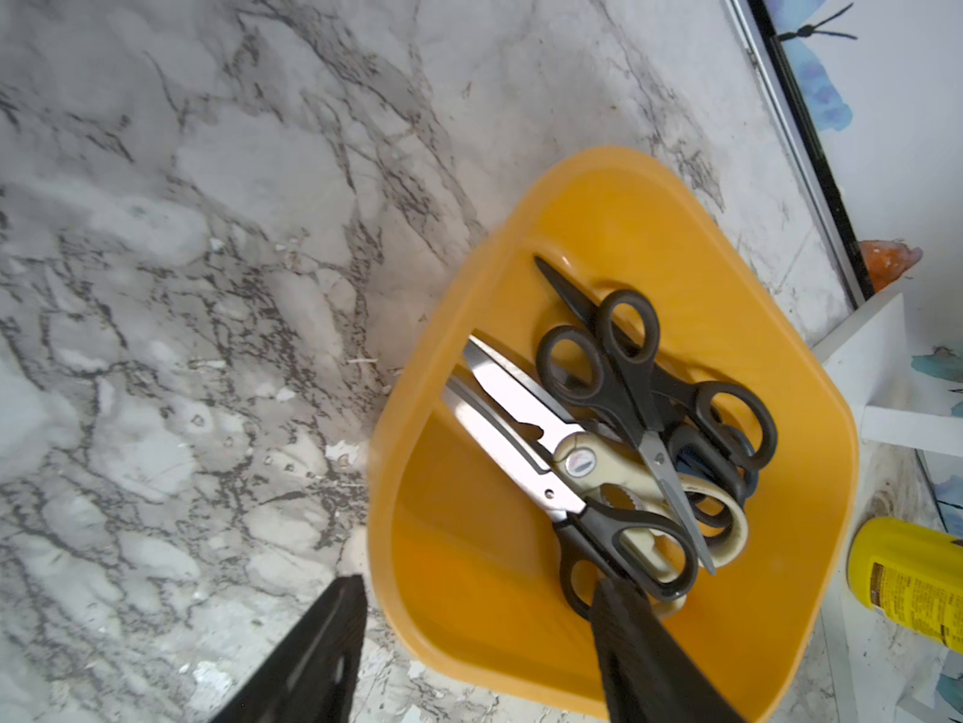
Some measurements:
Looking down the gripper's axis, how far ahead of the tips is the cream-handled kitchen shears seen at (578,463) in millimetres?

Around 74 mm.

Along the viewing direction, how far away is the scissors seen at (631,401) in millimetres?

Around 174 mm.

does the gripper need to shift left to line up with the cream-handled kitchen shears seen at (578,463)
Return a boolean.

False

Horizontal alignment with the scissors seen at (631,401) requires moving which way, left or right?

Right.

